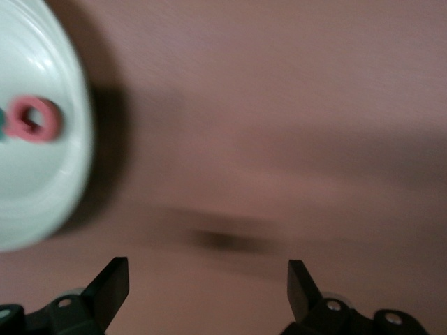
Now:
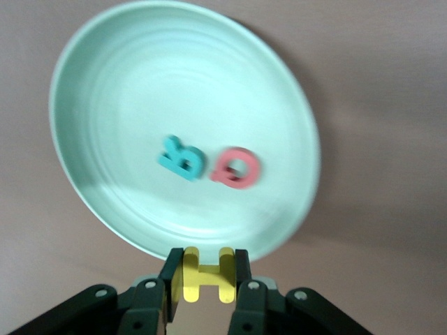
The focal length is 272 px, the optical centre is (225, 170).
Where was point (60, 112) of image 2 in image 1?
out of view
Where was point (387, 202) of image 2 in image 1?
[197, 142]
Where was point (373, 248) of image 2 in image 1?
[201, 202]
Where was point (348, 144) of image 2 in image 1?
[141, 79]
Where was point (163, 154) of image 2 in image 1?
out of view
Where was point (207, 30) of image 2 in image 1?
out of view
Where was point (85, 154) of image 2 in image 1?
out of view
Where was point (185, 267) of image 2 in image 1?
moved
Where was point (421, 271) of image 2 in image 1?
[256, 224]
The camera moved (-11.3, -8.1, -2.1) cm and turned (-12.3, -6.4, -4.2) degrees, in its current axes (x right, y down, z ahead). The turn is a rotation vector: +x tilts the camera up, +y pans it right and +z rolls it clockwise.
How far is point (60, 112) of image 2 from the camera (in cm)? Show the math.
Match in image 1: out of view, so can't triangulate
Depth by eye ≈ 20.2 cm
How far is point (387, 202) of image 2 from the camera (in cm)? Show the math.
Match in image 1: (197, 142)
Lens distortion: small
Without the rotation = (197, 142) rotated by (12.3, 6.4, 4.2) degrees = (231, 80)
Shift in x = 231 − 387 = -156 px
Pixels from centre = 231 − 225 = 6 px
Depth = (focal length × move right − pixels from centre × move ahead) ÷ shift = (272 × (-11.3) − 6 × (-2.1)) ÷ (-156) = (-3073.6 − (-12.6)) ÷ (-156) = -3061 ÷ (-156) = 19.6 cm
